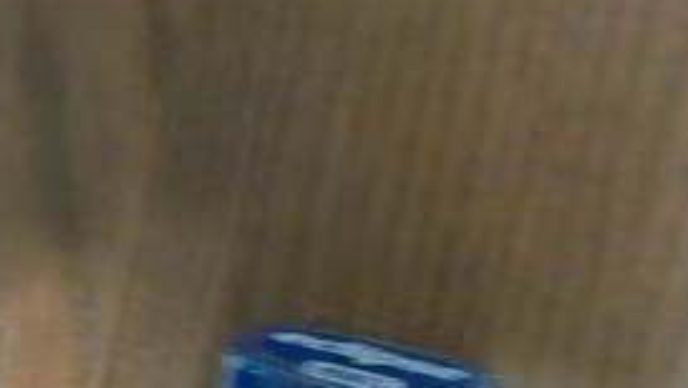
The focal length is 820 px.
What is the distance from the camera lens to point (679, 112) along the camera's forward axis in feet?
0.39

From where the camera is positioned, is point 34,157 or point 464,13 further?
point 34,157

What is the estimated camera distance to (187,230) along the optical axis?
13.9 cm

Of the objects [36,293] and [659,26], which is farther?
[36,293]

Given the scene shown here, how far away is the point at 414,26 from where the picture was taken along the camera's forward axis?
0.13 meters

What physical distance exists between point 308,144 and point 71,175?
0.04 meters

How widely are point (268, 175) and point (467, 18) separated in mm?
39

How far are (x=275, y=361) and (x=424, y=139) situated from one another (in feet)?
0.14

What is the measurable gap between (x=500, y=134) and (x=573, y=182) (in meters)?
0.01

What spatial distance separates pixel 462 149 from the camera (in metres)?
0.13

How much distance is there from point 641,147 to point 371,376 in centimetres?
5.1

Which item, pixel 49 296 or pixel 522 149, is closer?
pixel 522 149

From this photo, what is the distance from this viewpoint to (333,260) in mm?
132

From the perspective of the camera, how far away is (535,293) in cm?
12.5

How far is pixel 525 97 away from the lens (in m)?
0.12

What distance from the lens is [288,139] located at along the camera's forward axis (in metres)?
0.13

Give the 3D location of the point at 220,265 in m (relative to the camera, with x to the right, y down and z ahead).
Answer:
(-0.021, 0.012, 0.138)

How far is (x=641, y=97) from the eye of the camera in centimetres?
12.0

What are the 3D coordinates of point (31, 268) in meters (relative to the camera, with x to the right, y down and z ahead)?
(-0.058, 0.014, 0.147)

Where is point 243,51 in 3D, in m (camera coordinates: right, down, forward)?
(-0.017, -0.023, 0.134)

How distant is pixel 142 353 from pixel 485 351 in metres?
0.06
